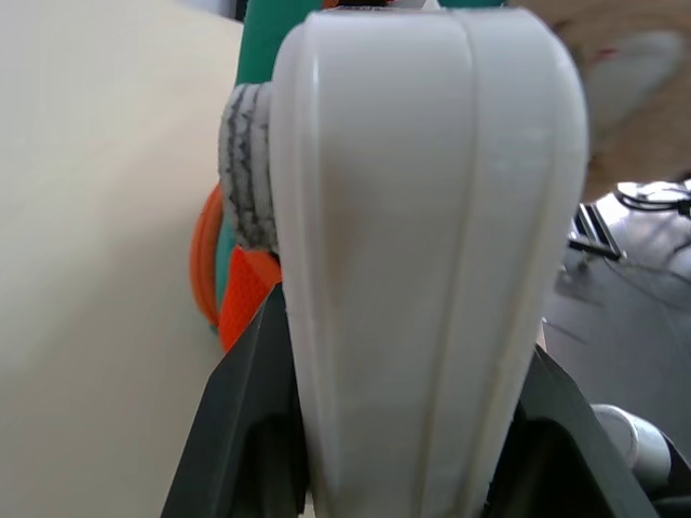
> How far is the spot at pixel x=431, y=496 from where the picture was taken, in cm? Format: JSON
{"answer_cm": 6.0}
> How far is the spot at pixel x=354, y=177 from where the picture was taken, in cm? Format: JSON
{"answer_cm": 5.8}
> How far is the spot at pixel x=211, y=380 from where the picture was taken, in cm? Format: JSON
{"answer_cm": 6.3}
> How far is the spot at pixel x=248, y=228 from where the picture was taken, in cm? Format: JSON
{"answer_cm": 6.5}
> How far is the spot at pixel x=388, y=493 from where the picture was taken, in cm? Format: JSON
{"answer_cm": 6.1}
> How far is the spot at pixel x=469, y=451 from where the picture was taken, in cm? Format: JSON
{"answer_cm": 5.8}
